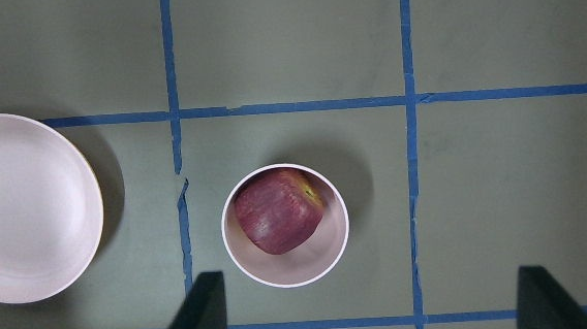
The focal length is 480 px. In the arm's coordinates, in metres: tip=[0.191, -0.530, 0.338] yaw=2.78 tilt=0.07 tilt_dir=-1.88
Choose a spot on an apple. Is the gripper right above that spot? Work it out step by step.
Apple: at (279, 206)
Going straight down, the gripper lands at: (349, 153)
Error right in the picture ≈ -0.068 m
Error up in the picture ≈ -0.046 m
Picture right, in the arm's axes = (cos(yaw), sin(yaw)) = (cos(2.78), sin(2.78)) = (-0.935, 0.354)
Picture up, in the arm's axes = (-sin(yaw), cos(yaw)) = (-0.354, -0.935)
Move = error right × picture right + error up × picture up = -0.068 × (-0.935, 0.354) + (-0.046) × (-0.354, -0.935) = (0.080, 0.019) m
Goal = tip + move = (0.191, -0.530) + (0.080, 0.019) = (0.271, -0.511) m
Distance to move = √(0.080² + 0.019²) = 0.082 m
Lined up (within 0.02 m)? 0.082 ≥ 0.02, so no
